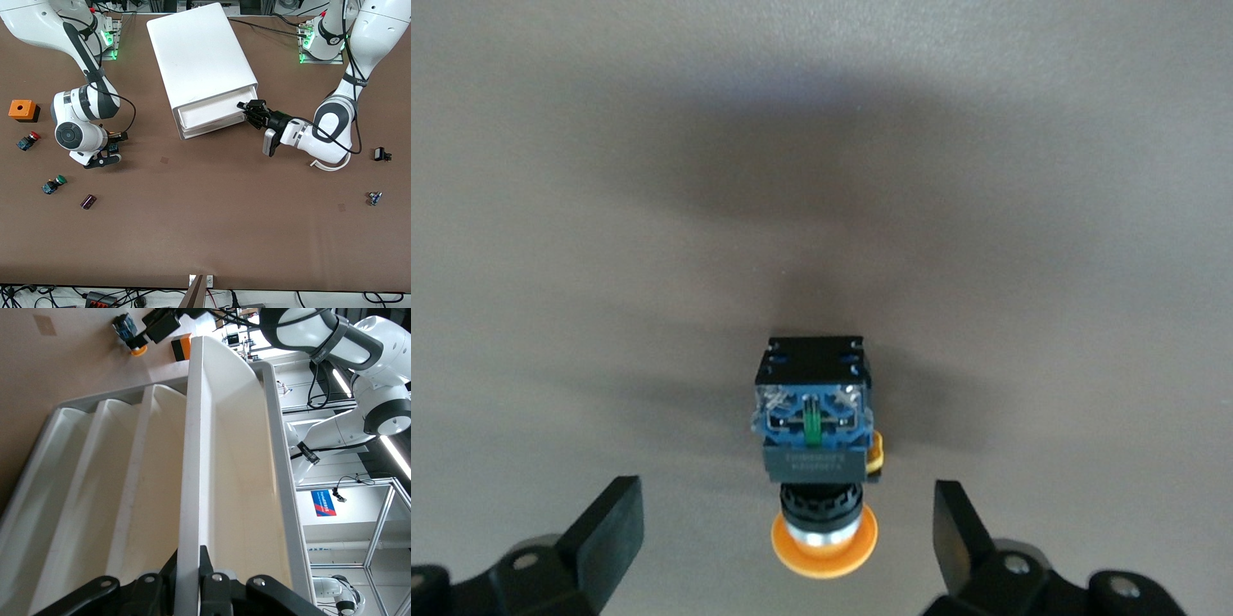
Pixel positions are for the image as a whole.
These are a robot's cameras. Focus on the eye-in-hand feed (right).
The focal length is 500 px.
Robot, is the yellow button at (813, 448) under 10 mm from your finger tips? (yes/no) no
